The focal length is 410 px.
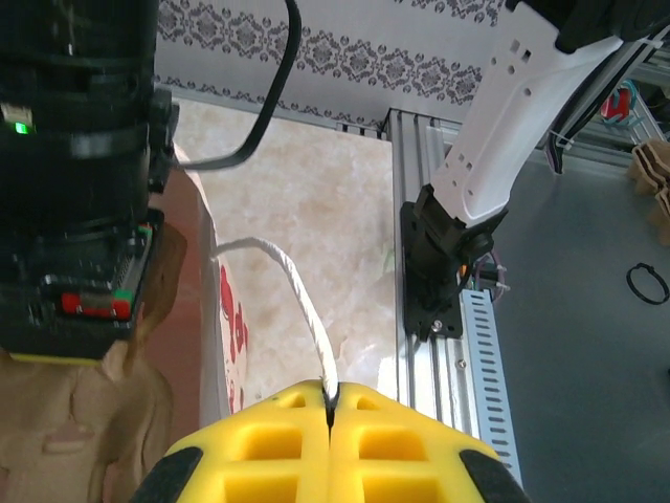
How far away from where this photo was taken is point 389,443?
7.2cm

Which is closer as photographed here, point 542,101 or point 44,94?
point 44,94

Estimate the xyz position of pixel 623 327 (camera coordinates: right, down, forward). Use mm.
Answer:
(395, 97, 545)

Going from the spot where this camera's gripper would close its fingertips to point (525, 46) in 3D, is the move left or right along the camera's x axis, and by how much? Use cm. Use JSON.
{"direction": "right", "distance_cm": 12.4}

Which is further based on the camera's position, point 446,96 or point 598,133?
point 598,133

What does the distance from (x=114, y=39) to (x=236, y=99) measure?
655 mm

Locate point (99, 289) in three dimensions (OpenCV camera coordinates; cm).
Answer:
(-7.1, 1.1, 12.8)

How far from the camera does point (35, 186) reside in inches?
4.80

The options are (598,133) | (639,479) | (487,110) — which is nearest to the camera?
(487,110)

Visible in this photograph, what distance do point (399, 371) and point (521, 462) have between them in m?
0.155

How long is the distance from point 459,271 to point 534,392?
0.539 ft

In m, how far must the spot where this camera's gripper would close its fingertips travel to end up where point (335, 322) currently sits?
0.380

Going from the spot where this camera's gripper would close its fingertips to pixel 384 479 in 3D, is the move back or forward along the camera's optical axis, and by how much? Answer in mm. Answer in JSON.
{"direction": "back", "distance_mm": 35}

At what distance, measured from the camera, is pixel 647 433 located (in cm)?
46.9

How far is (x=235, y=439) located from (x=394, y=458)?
0.093 ft

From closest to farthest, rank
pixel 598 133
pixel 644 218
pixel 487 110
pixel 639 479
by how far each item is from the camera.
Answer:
pixel 487 110 → pixel 639 479 → pixel 644 218 → pixel 598 133

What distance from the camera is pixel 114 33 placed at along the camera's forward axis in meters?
0.107

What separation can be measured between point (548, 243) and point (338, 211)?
316 mm

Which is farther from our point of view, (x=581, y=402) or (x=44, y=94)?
(x=581, y=402)

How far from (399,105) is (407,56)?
0.088m

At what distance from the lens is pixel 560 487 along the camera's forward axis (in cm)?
41.9

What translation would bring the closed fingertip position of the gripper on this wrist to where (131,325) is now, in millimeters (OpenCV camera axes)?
(-67, -11, 44)

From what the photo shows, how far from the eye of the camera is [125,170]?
0.434 feet

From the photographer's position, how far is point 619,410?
1.567 ft

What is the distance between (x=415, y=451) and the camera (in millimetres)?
71

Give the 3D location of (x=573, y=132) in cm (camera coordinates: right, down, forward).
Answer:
(39.9, -19.9, 66.3)

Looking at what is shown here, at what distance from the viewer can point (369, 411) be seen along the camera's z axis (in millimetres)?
78
